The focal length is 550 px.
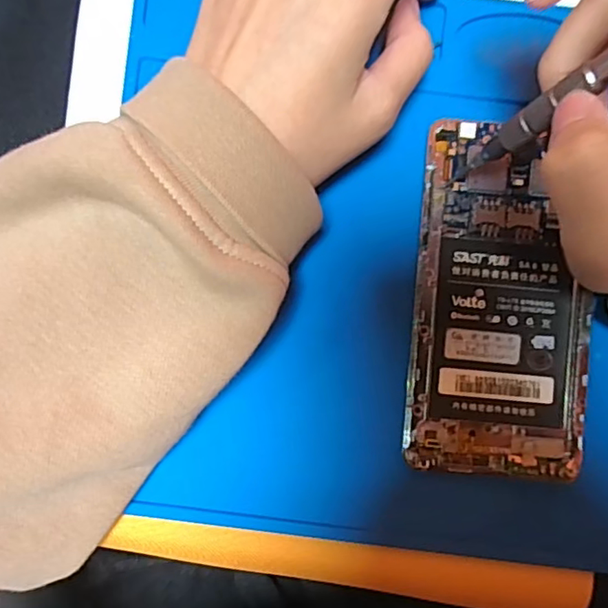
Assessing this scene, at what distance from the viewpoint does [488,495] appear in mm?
226

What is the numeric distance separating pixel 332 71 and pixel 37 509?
179mm

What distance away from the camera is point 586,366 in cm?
23.2

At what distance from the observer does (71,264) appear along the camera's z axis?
17.7 cm

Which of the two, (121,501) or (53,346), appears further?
(121,501)

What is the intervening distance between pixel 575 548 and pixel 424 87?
0.654 feet

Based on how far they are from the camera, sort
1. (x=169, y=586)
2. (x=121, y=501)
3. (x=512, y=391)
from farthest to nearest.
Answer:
(x=169, y=586)
(x=512, y=391)
(x=121, y=501)

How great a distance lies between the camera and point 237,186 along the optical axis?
182mm

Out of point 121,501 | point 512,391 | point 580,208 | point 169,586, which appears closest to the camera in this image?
point 580,208

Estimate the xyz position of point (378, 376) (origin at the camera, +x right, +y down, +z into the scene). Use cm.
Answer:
(3.0, 3.1, 22.8)

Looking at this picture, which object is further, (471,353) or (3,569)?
(471,353)

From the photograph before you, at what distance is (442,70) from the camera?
9.88 inches

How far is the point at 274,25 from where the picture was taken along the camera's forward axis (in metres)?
0.189

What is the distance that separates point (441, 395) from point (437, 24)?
15.4 centimetres

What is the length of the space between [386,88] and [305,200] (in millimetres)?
50

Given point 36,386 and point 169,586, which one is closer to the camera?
point 36,386

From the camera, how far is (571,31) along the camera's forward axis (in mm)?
187

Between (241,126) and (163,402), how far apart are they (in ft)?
0.300

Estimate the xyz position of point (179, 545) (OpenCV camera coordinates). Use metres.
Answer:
(-0.052, 0.100, 0.215)

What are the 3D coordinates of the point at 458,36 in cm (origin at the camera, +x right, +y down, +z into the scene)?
(6.1, -10.7, 25.2)

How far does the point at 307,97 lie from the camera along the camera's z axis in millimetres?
194

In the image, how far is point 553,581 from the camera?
0.745 ft

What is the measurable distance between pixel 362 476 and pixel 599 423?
0.099m
